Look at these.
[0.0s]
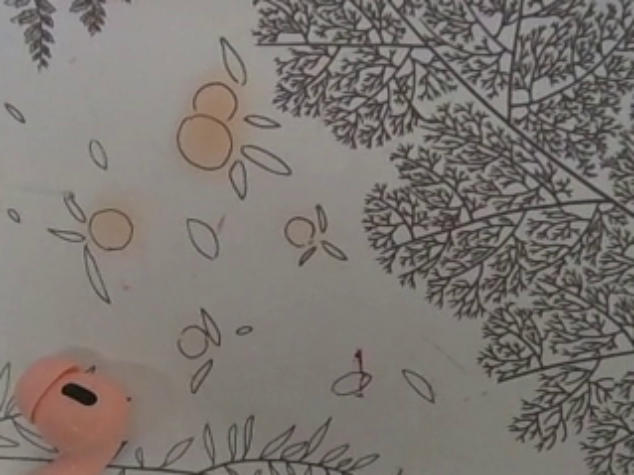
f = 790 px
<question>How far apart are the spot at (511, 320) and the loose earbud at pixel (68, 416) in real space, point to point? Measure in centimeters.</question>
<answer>8.2 centimeters</answer>
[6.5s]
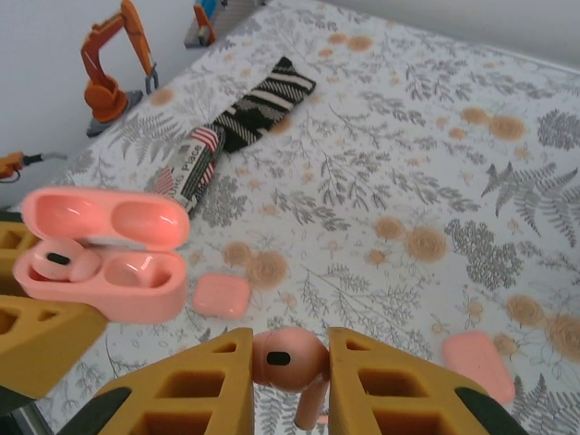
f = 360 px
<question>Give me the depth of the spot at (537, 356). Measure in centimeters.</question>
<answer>31.6 centimeters</answer>
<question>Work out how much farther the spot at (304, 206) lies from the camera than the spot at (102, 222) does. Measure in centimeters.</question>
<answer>30.0 centimeters</answer>
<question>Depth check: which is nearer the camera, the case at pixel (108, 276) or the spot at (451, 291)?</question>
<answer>the case at pixel (108, 276)</answer>
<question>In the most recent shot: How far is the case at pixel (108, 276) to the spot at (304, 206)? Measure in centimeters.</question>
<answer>31.7 centimeters</answer>
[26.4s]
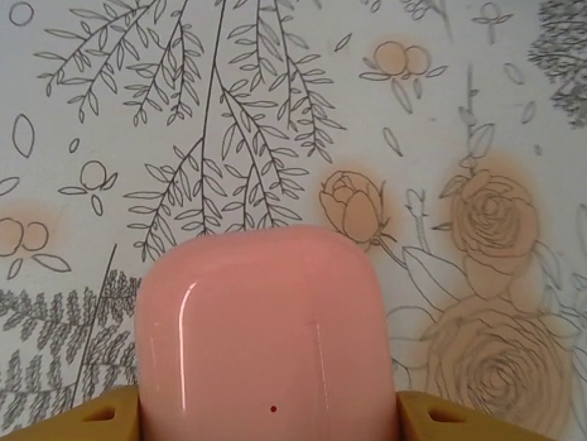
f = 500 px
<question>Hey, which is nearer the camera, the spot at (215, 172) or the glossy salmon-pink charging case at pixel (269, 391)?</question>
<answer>the glossy salmon-pink charging case at pixel (269, 391)</answer>
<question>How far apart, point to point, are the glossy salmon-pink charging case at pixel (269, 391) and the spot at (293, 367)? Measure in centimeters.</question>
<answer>0.5 centimeters</answer>
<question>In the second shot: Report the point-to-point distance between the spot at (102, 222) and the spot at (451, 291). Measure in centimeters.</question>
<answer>32.6 centimeters</answer>
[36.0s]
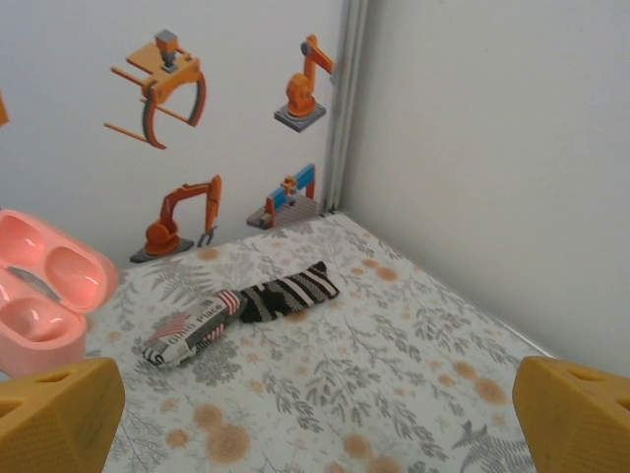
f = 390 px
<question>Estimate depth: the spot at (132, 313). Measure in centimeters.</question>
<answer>57.4 centimeters</answer>
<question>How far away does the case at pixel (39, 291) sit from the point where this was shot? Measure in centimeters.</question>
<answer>14.2 centimeters</answer>
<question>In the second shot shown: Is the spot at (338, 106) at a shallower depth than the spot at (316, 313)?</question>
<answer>nope</answer>
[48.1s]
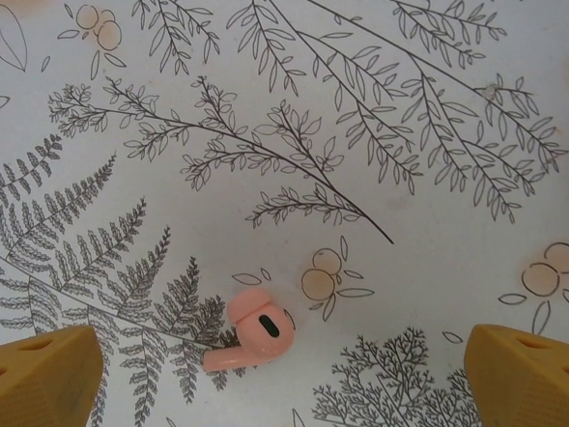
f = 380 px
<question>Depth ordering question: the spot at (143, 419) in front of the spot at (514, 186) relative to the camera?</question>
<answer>nope</answer>
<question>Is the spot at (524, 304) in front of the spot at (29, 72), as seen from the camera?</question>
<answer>yep</answer>
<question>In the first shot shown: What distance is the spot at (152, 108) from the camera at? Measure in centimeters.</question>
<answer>14.8 centimeters</answer>
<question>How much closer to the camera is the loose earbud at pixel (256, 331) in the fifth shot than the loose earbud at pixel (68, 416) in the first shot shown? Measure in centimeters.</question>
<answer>2.8 centimeters</answer>
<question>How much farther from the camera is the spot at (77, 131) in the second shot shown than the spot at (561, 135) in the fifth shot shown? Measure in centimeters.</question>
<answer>51.1 centimeters</answer>
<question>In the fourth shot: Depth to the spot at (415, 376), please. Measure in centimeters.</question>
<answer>52.3 centimeters</answer>
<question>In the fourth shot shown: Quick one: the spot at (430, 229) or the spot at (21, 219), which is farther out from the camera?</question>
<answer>the spot at (430, 229)</answer>
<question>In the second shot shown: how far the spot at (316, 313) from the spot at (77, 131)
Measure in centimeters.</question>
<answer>52.0 centimeters</answer>
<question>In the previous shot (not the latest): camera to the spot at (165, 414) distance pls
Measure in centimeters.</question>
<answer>44.5 centimeters</answer>
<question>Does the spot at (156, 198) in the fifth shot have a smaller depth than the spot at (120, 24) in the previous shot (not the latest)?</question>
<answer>yep</answer>
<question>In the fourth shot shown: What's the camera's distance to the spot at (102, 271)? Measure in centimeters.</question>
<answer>13.8 centimeters</answer>
